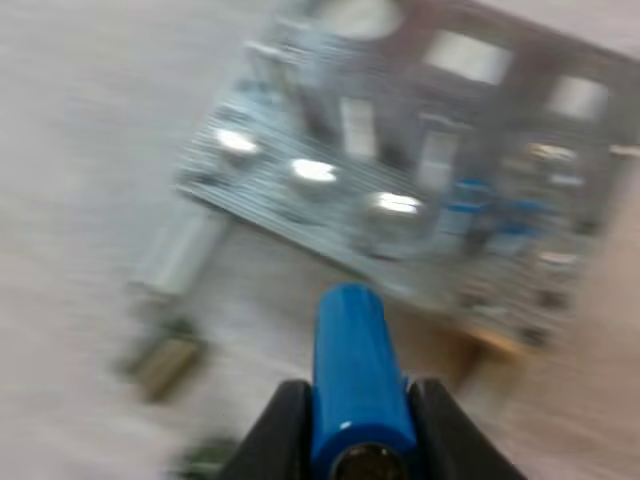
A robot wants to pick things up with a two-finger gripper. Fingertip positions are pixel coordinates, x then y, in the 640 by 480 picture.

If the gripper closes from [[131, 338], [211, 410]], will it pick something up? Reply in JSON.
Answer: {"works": true}

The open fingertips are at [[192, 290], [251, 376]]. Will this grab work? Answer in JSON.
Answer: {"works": false, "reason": "slips"}

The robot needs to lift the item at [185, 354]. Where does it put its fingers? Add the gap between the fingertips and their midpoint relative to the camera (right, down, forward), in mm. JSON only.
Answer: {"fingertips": [[155, 332], [209, 393]], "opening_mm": 55, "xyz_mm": [-94, 73, 397]}

